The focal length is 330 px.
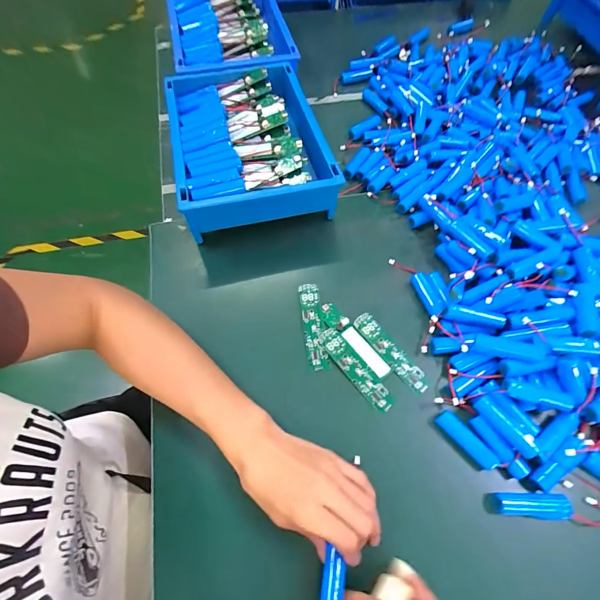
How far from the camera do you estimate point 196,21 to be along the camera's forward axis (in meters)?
0.608

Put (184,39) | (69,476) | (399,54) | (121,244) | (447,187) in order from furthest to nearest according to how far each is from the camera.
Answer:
(121,244)
(399,54)
(184,39)
(447,187)
(69,476)

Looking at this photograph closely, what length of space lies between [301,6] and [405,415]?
2.978 feet

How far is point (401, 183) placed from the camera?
53.8 centimetres

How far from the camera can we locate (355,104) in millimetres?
653

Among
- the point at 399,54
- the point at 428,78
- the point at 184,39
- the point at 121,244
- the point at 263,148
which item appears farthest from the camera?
the point at 121,244

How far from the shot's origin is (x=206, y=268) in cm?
47.7

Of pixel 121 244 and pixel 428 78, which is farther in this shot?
pixel 121 244

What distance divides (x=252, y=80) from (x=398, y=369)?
1.664 feet

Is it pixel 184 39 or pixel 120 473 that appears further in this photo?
pixel 184 39

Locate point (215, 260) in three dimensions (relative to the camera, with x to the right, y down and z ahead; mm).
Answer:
(-120, -57, 478)

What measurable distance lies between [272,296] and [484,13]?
88.8cm

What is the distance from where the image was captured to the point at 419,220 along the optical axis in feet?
1.631

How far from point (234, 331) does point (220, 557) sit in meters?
0.236

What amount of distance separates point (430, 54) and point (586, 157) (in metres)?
0.355

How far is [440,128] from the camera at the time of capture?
0.591 metres

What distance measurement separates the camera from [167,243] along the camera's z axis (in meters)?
0.492

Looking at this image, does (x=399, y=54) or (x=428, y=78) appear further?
(x=399, y=54)

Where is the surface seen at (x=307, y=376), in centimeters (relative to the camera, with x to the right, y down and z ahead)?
(0.9, 9.2, 39.9)

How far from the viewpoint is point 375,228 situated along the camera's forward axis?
0.505 metres

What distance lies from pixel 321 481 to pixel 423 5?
1.090 m

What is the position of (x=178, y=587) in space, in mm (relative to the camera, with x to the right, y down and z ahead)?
(-113, 269, 312)

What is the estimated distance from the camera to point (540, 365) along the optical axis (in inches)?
14.62
